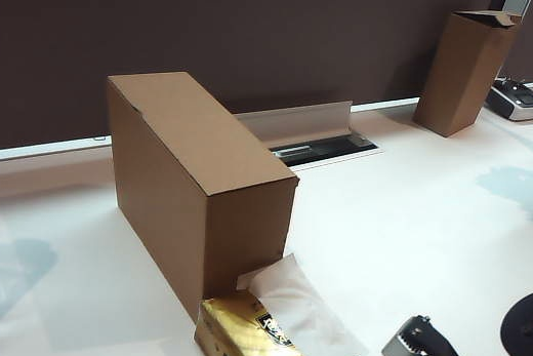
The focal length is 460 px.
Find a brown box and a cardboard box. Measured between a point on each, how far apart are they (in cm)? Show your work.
Brown box: pixel (205, 196), depth ≈ 37.4 cm
Cardboard box: pixel (477, 39), depth ≈ 92.1 cm
Gap in the image plane ≈ 53.2 cm
Depth gap = 92.1 - 37.4 = 54.7 cm
Distance = sqrt(gap in the image plane^2 + depth gap^2) = sqrt(53.2^2 + 54.7^2) = 76.3 cm
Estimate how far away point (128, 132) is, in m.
0.488
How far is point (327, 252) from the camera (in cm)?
62.3
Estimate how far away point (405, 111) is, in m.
1.116
